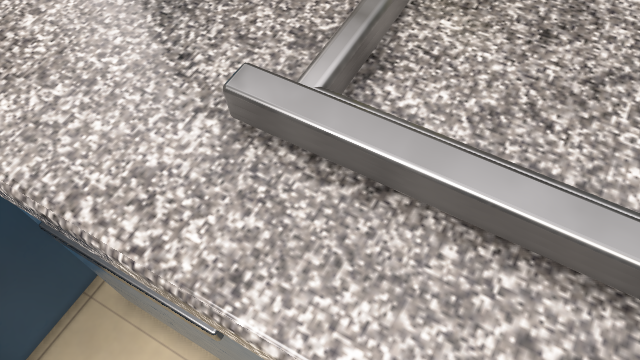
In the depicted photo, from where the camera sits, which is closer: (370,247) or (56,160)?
(370,247)

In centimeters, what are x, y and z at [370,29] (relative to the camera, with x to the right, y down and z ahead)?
(4.0, -11.8, 37.8)

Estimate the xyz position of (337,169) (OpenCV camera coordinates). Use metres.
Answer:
(0.012, -0.007, 0.340)

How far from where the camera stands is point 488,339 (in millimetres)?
273

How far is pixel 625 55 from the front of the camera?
1.267 feet

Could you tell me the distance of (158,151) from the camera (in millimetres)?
355

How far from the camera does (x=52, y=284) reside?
1.140 m

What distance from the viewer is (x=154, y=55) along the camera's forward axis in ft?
1.347

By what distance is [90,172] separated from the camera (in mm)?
348

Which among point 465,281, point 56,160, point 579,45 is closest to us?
point 465,281

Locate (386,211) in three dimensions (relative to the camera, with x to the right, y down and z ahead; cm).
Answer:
(4.4, 2.1, 32.0)

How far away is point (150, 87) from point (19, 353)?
3.470 feet

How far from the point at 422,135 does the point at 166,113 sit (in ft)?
0.649

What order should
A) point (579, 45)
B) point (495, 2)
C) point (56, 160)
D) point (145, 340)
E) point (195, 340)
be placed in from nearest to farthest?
point (56, 160) < point (579, 45) < point (495, 2) < point (195, 340) < point (145, 340)

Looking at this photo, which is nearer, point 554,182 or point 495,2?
point 554,182

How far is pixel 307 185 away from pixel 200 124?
10.0 cm

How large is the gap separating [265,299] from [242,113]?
13.7 cm

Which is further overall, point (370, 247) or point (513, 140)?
point (513, 140)

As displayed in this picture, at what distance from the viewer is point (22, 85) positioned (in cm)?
39.8

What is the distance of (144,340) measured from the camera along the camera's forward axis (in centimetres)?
118.7

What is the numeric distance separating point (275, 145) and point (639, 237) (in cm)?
23.3

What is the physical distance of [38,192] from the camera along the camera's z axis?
34.1 centimetres

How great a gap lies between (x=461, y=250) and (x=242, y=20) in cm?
27.5
